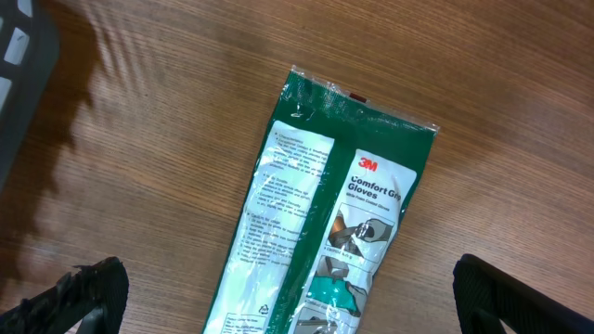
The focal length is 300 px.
Is the long green glove package at [343, 154] leftward or rightward of the gripper? Tell me briefly.
Answer: Right!
How far forward of the tool tip is the long green glove package at [343, 154], along the tool axis? Tell me briefly.
Answer: It's 15.6 centimeters.
